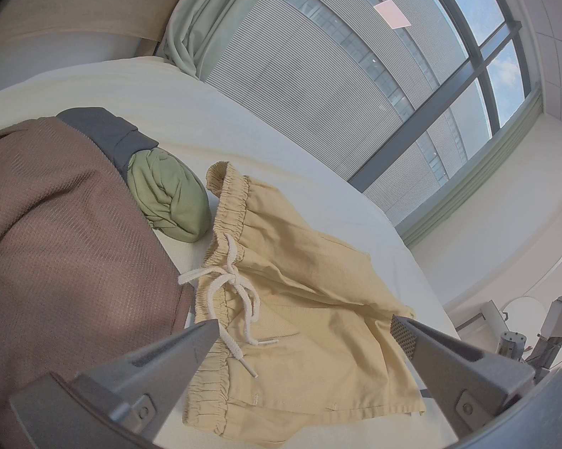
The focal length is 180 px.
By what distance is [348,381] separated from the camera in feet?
0.583

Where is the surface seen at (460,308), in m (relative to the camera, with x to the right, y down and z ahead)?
(2.044, 0.969, 1.403)

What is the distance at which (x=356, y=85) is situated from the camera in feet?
3.143

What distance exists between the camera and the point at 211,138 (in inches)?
15.60

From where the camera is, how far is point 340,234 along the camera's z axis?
489 millimetres

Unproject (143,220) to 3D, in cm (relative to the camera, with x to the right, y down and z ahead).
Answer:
(-13.1, -0.5, 15.4)

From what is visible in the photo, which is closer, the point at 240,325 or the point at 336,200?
the point at 240,325

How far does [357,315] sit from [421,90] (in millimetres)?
1631

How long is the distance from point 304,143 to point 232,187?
1.162 m

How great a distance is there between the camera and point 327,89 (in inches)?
38.23

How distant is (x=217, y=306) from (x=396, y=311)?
28.8cm

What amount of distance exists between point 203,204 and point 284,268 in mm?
123

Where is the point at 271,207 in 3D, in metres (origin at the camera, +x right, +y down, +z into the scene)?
(-0.011, -0.018, 0.195)

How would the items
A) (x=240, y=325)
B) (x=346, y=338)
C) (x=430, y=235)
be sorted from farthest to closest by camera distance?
(x=430, y=235) → (x=346, y=338) → (x=240, y=325)

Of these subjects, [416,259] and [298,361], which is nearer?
[298,361]

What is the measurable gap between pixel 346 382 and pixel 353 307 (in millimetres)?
118

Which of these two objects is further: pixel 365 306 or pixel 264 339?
pixel 365 306

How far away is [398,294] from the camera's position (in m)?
0.468

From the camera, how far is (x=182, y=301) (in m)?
0.143

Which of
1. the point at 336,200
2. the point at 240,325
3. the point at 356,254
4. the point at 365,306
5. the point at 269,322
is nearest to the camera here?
the point at 240,325

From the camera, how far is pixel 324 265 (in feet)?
0.651

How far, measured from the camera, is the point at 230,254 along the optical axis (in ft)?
0.541

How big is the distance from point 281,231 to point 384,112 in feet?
4.630
